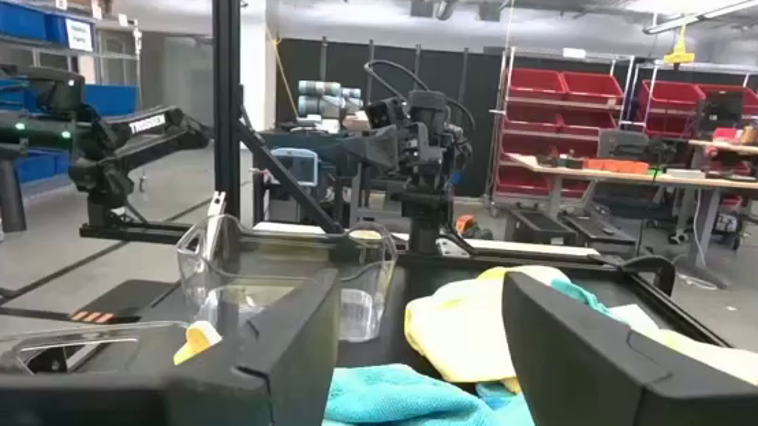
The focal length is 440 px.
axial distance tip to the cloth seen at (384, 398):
12.7 centimetres
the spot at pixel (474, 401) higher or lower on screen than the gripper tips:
Lower
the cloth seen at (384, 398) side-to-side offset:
Left 1.0 centimetres
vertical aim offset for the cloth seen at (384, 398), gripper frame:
Down 15.7 centimetres
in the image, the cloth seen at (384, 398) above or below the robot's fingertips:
Below
